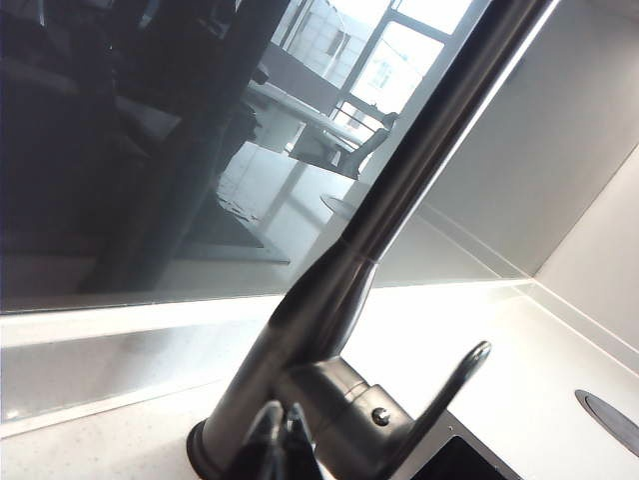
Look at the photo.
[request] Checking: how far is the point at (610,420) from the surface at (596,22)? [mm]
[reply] 547
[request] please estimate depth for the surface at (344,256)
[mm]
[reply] 213
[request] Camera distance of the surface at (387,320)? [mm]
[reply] 550
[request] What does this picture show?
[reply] It shows a close, tilted view of a dark metallic faucet with a side lever, standing on a white countertop in front of a glossy, reflective panel.
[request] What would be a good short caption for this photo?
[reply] Dark metallic faucet by a reflective panel
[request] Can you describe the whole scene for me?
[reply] A dark metallic faucet rises from a pale countertop, with its lever handle sticking out to the side. Behind it, a shiny grey panel reflects a bright window and parts of the room. The counter is brightly lit, and a dark opening is partly visible at the bottom of the view.
